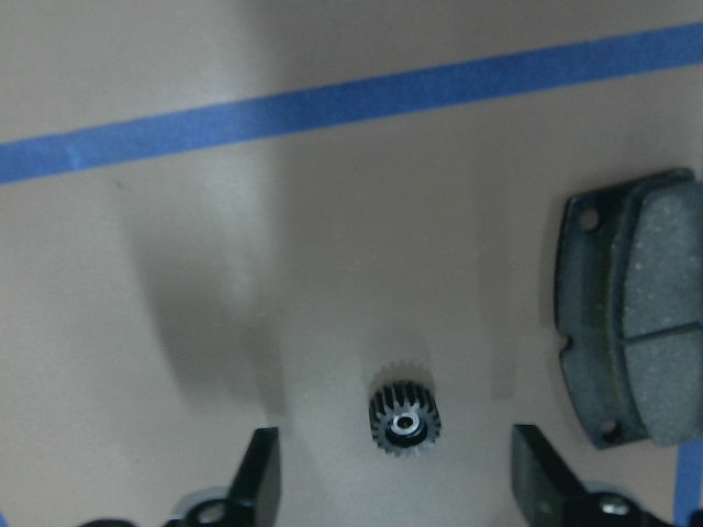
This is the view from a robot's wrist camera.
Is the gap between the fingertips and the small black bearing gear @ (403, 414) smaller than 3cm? Yes
